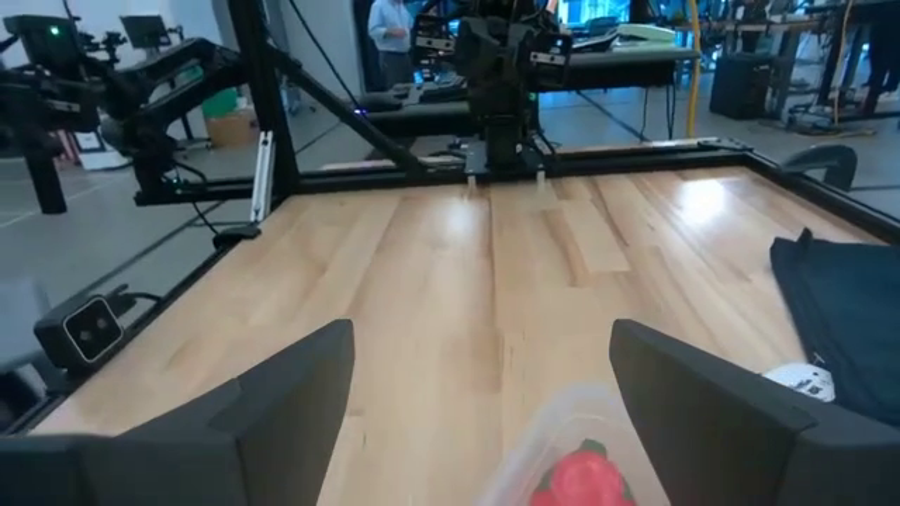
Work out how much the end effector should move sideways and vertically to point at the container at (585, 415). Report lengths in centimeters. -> 6.1 right; 10.2 down
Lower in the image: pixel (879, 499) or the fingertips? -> pixel (879, 499)
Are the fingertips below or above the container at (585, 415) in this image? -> above
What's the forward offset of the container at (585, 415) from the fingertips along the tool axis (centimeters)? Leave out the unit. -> 9.3
